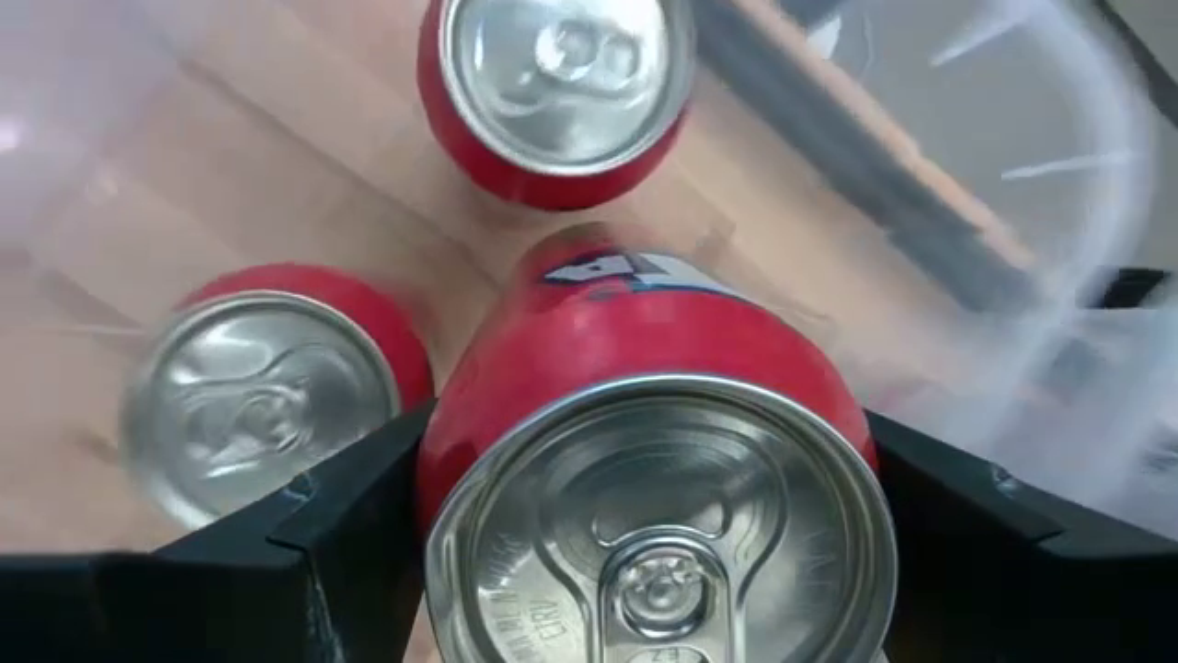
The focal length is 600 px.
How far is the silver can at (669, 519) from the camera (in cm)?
7.5
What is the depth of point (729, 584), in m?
0.08
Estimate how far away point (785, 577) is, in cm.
7.9
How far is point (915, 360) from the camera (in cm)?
28.8
